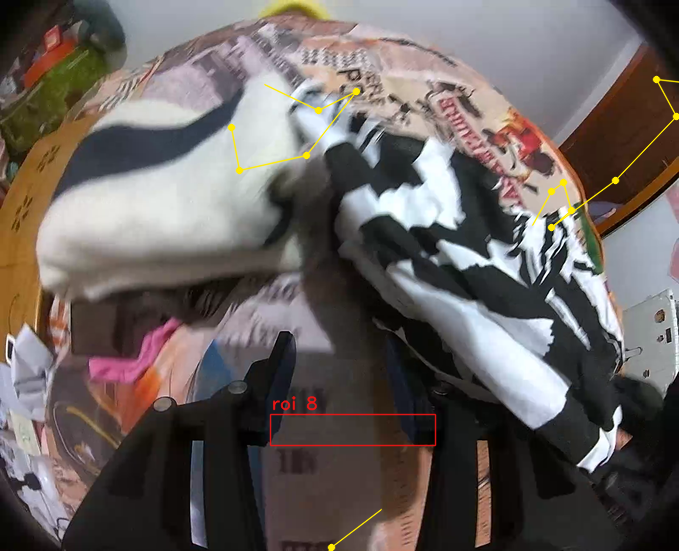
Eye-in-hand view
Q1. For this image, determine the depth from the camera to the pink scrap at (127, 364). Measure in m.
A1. Maybe 0.152 meters.

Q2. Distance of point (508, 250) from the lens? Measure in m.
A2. Around 0.212 meters.

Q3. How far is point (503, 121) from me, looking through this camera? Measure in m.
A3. Roughly 0.360 meters.

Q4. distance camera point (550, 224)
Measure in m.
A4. Looks like 0.261 meters.

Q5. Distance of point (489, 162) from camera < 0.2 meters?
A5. no

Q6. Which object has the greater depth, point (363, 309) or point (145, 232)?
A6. That would be point (363, 309).

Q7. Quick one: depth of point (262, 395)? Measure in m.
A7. 0.078 meters, roughly.

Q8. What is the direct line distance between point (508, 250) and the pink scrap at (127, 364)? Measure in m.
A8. My estimate is 0.356 meters.

